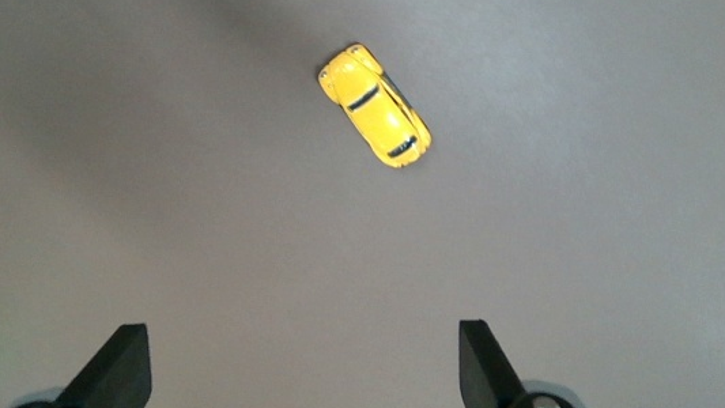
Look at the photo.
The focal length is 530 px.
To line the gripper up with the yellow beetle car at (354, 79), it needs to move 23 millimeters to the right.
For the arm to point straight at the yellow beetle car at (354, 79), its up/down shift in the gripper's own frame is 75 millimeters up.
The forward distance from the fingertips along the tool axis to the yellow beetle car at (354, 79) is 230 millimeters.
